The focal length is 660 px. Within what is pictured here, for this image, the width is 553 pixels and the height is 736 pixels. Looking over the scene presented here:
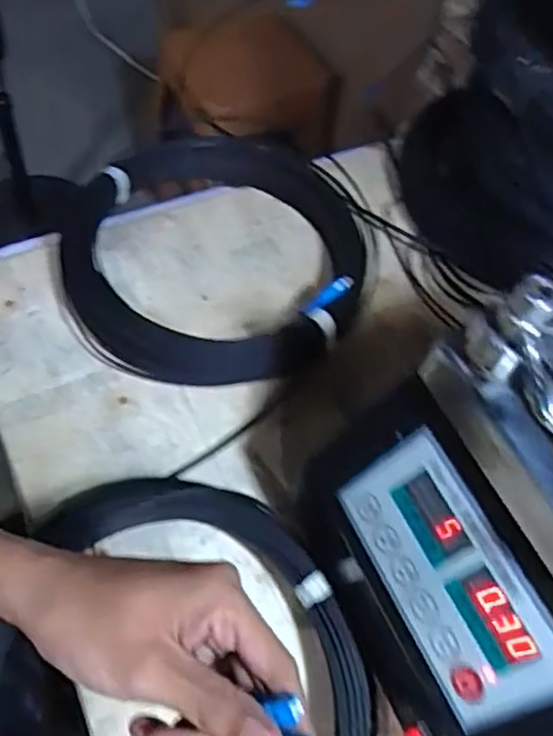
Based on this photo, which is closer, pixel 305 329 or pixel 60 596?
pixel 60 596

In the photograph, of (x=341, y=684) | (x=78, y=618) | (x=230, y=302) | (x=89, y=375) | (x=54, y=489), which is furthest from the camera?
(x=230, y=302)

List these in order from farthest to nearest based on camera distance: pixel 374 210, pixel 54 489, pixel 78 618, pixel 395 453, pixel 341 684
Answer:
pixel 374 210 → pixel 54 489 → pixel 341 684 → pixel 395 453 → pixel 78 618

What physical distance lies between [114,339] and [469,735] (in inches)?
16.18

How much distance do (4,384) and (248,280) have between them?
0.266m

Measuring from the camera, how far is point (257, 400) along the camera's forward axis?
2.019ft

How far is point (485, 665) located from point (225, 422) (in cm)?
28.6

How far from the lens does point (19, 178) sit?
174.5cm

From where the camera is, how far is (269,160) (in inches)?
29.75

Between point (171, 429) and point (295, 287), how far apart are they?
21.2 centimetres

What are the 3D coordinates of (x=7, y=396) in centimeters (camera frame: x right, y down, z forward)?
(-24.4, 2.4, 58.1)

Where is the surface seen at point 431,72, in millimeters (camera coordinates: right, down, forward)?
(269, -530, 1175)

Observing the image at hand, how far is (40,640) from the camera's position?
29.6 centimetres

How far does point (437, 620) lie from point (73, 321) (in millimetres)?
410

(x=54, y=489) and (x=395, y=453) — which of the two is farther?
(x=54, y=489)

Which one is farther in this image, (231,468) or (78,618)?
(231,468)

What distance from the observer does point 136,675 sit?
28.6 centimetres

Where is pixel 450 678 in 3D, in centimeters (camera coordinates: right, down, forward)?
(9.9, 18.1, 41.8)

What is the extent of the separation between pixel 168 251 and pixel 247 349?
153 mm

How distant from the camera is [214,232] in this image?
708 mm

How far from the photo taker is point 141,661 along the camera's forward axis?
287 mm

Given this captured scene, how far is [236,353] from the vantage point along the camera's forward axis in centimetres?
60.9

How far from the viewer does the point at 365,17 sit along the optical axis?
1041 millimetres
